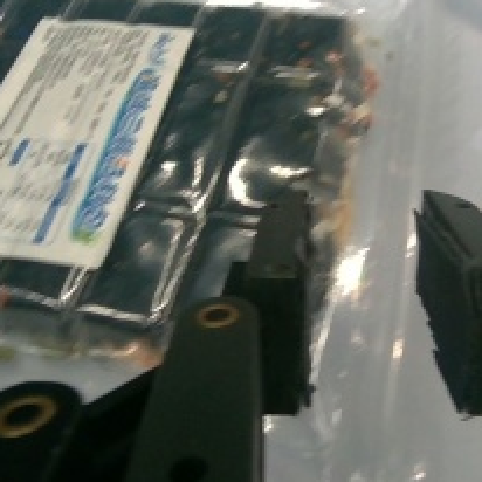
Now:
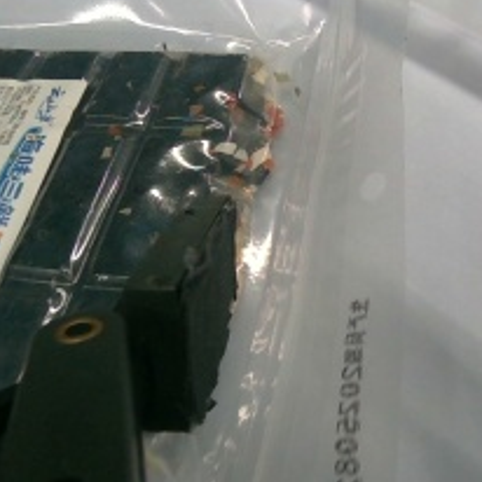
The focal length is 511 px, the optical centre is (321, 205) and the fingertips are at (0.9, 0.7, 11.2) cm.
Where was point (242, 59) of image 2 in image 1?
[342, 23]
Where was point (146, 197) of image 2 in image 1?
[262, 139]
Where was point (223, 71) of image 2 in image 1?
[325, 32]
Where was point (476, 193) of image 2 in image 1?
out of view
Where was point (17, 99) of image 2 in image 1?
[127, 42]
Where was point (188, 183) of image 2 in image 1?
[301, 129]
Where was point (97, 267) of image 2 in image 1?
[220, 199]
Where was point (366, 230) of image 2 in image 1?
[478, 177]
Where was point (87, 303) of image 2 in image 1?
[212, 229]
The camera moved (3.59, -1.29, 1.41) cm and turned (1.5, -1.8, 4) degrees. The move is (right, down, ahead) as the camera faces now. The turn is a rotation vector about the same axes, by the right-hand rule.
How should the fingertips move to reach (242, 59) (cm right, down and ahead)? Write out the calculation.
Same point in image 1: (342, 23)
Lens distortion: small
Corrected for the turn = (342, 23) rotated by (-1.5, 1.8, -4) degrees = (346, 36)
Disparity in x = 346 - 242 = 104 px
Pixels from centre = 346 - 321 = 25 px
Depth = (focal length × move right - pixels from centre × move ahead) / disparity = (511 × 3.59 - 25 × 1.41) / 104 = (1834.49 - 35.25) / 104 = 1799.24 / 104 = 17.3 cm
Right of the camera = (x - centre x) × depth / focal length = (242 - 321) × 17.3 / 511 = -2.7 cm
Down from the camera = (y - centre y) × depth / focal length = (59 - 205) × 17.3 / 511 = -4.9 cm
Offset = (right, down, depth) - fingertips = (-2.7, -4.9, 17.3) - (0.9, 0.7, 11.2) = (-3.6, -5.6, 6.1) cm
Between the fingers? no
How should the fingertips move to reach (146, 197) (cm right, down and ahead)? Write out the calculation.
Same point in image 1: (262, 139)
Lens distortion: small
Corrected for the turn = (262, 139) rotated by (-1.5, 1.8, -4) degrees = (274, 156)
Disparity in x = 274 - 146 = 128 px
Pixels from centre = 274 - 321 = -47 px
Depth = (focal length × move right - pixels from centre × move ahead) / disparity = (511 × 3.59 - (-47) × 1.41) / 128 = (1834.49 - (-66.27)) / 128 = 1900.76 / 128 = 14.8 cm
Right of the camera = (x - centre x) × depth / focal length = (146 - 321) × 14.8 / 511 = -5.1 cm
Down from the camera = (y - centre y) × depth / focal length = (197 - 205) × 14.8 / 511 = -0.2 cm
Offset = (right, down, depth) - fingertips = (-5.1, -0.2, 14.8) - (0.9, 0.7, 11.2) = (-6.0, -0.9, 3.6) cm
Between the fingers? no
